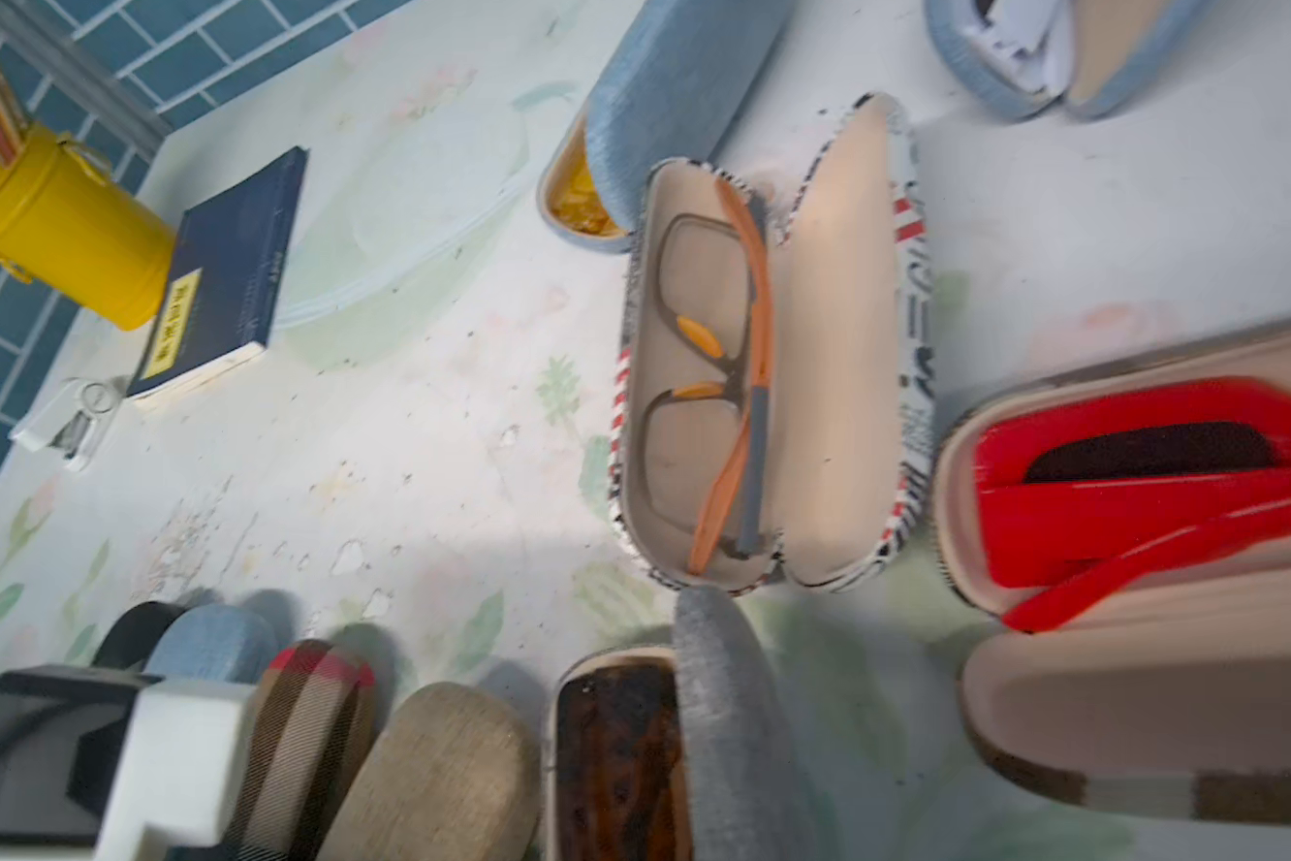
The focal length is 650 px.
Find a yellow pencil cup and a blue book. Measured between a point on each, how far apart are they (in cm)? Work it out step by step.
Yellow pencil cup: at (59, 224), depth ≈ 48.3 cm
Blue book: at (234, 232), depth ≈ 50.0 cm
Difference in the image plane ≈ 12.0 cm
Depth difference = 50.0 − 48.3 = 1.7 cm
Straight-line distance = √(difference in the image plane² + depth difference²) = √(12.0² + 1.7²) = 12.1 cm
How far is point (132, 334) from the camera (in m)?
0.552
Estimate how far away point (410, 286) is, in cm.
38.1
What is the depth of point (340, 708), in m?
0.254
